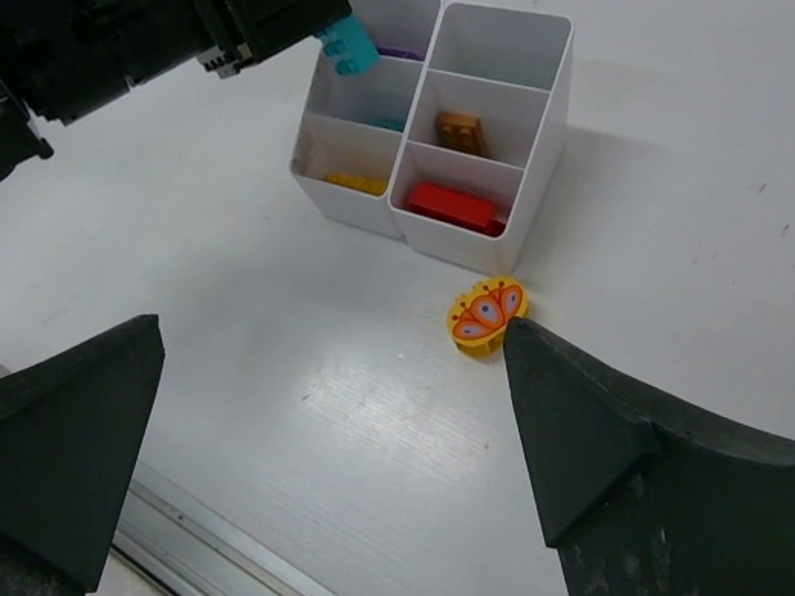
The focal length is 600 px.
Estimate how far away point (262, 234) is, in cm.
56.5
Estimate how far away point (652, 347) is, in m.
0.421
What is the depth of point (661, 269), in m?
0.443
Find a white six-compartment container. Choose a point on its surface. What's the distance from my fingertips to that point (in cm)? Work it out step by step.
Where the fingertips would meet: pixel (330, 331), depth ~ 14.9 cm
White six-compartment container: pixel (496, 66), depth ~ 47.5 cm
Ahead = object depth - fingertip depth = 47.5 - 14.9 = 32.6 cm
Right of the fingertips ~ 11.8 cm
Down from the fingertips ~ -16.8 cm
Total distance = sqrt(ahead**2 + right**2 + down**2) = sqrt(32.6**2 + 11.8**2 + (-16.8)**2) = 38.5 cm
